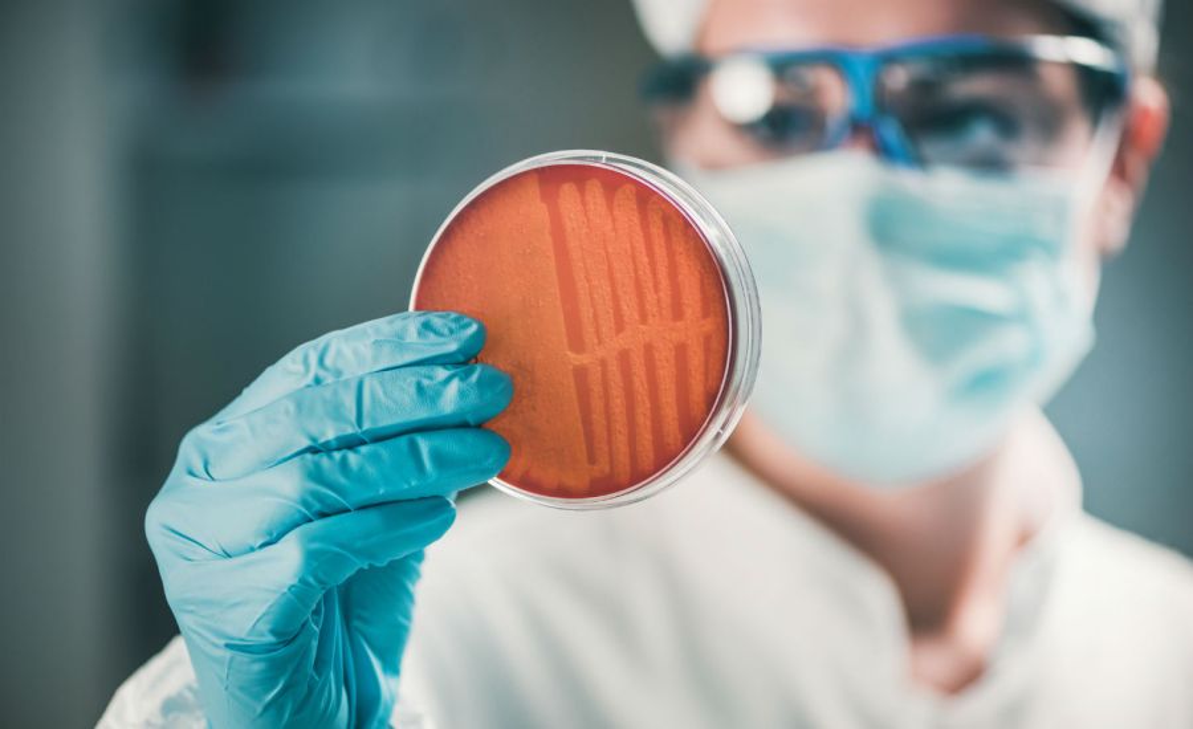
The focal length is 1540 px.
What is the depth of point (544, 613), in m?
0.520
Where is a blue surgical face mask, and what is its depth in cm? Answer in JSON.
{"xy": [904, 305], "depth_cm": 50.7}
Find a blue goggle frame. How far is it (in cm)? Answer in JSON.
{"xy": [880, 58], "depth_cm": 50.1}
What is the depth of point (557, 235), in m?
0.372
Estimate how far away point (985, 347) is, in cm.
51.4
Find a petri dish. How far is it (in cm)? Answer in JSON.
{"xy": [599, 322], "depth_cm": 37.2}
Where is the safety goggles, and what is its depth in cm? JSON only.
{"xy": [913, 100], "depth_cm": 50.7}
